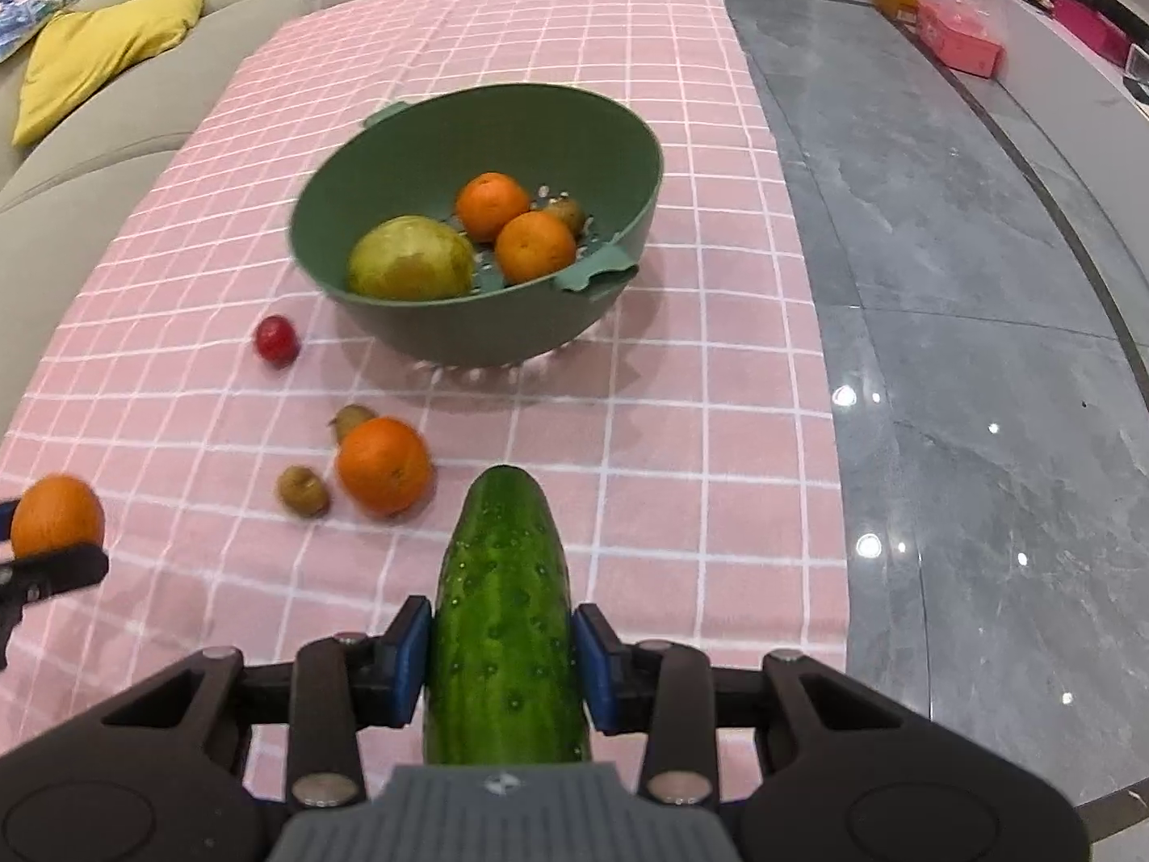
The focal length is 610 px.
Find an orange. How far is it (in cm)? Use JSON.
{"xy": [61, 512], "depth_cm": 18.4}
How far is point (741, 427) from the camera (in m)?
0.27
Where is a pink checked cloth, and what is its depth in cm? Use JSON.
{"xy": [676, 439], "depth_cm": 27.7}
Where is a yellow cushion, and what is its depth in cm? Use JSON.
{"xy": [84, 49], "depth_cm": 80.4}
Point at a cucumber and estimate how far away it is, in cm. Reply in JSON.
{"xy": [501, 666], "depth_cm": 10.6}
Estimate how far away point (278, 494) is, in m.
0.28
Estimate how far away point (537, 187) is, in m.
0.36
